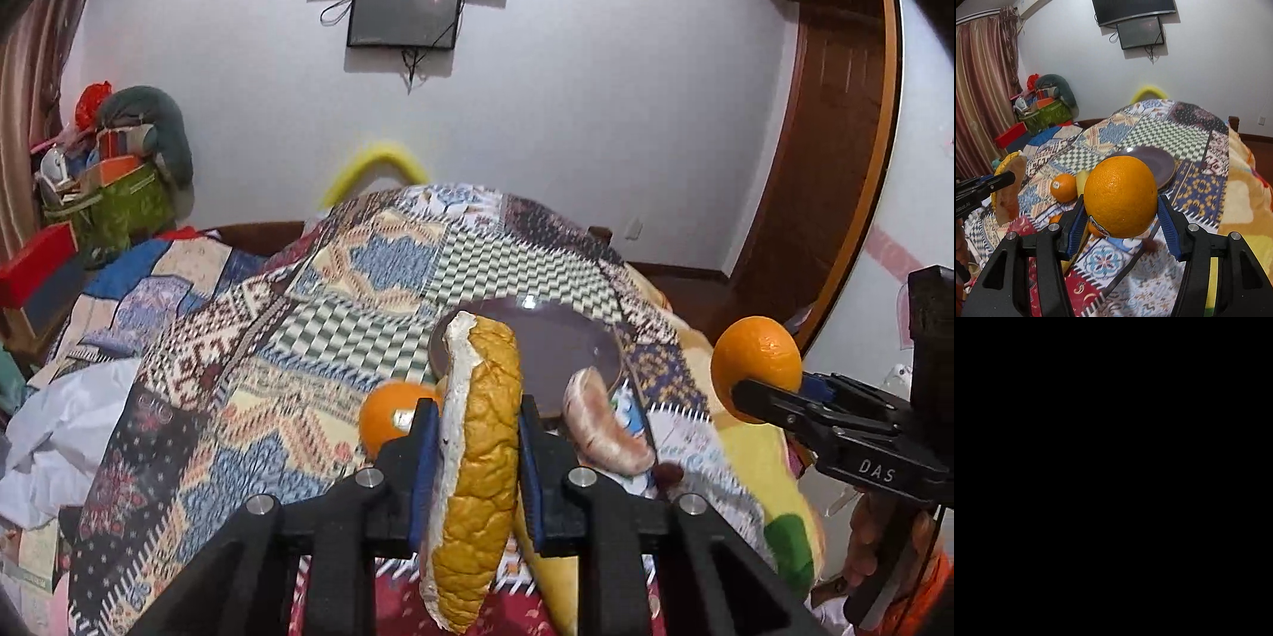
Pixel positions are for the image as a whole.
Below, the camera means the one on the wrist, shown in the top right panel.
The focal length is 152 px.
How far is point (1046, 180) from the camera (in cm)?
35.6
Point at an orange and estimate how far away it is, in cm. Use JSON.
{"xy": [1120, 195], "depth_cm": 9.1}
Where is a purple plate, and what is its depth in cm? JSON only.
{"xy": [1160, 166], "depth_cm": 33.5}
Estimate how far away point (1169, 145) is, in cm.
42.0
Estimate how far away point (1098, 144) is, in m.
0.505
